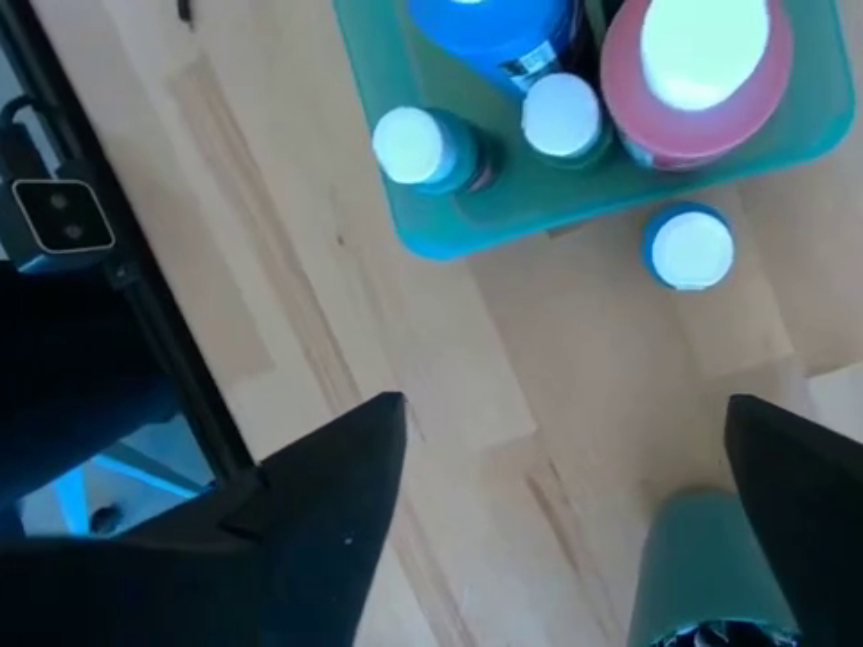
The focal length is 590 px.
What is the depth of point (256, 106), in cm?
32.6
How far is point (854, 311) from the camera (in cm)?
28.4
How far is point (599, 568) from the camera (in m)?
0.339
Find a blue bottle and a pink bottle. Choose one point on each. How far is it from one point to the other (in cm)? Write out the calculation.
Blue bottle: pixel (516, 38), depth: about 16.5 cm
Pink bottle: pixel (689, 105), depth: about 14.2 cm
Offset across the image: about 5.0 cm
Depth offset = 16.5 - 14.2 = 2.3 cm
Total distance = sqrt(offset across the image^2 + depth offset^2) = sqrt(5.0^2 + 2.3^2) = 5.5 cm
